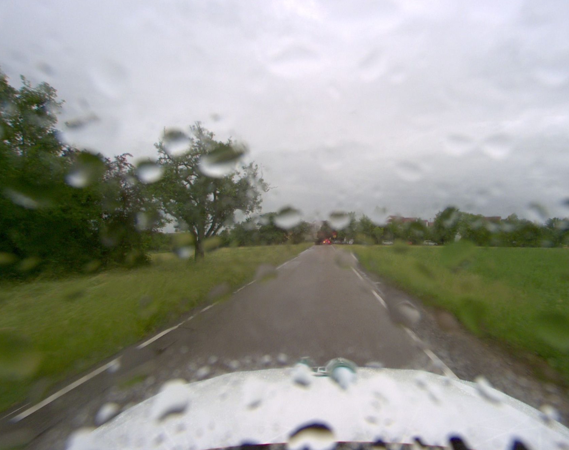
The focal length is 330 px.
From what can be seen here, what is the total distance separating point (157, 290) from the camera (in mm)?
6961

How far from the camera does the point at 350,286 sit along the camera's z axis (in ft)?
35.5

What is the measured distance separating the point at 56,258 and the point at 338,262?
15.1 meters

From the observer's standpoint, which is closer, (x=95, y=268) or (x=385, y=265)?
(x=385, y=265)

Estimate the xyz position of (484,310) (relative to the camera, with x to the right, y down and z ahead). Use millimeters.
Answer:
(3514, 1463, 5254)

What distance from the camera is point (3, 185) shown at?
13.9 meters

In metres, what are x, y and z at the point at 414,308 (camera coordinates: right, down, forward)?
(3.01, 1.88, 7.08)

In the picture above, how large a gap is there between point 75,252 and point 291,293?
41.4ft

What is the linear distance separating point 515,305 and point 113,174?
2089 cm

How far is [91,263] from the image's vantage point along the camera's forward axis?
62.5 feet

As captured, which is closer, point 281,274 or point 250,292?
point 250,292

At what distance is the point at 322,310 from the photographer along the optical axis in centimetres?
701

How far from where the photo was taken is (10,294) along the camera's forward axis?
32.3 feet

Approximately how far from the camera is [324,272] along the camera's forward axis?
15470mm

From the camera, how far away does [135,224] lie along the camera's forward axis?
63.8 ft

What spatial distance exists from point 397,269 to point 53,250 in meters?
15.0

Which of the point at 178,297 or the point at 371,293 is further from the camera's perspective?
the point at 371,293

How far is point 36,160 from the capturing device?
49.3ft

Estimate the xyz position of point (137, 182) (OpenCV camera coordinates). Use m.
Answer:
(-7.92, -2.26, 19.29)

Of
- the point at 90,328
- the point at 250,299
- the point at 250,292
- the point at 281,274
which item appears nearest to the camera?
the point at 90,328

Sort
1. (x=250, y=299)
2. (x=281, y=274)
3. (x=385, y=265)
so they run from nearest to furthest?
(x=250, y=299), (x=385, y=265), (x=281, y=274)

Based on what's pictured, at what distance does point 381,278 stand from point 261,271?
7112mm

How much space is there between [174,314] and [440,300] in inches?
238
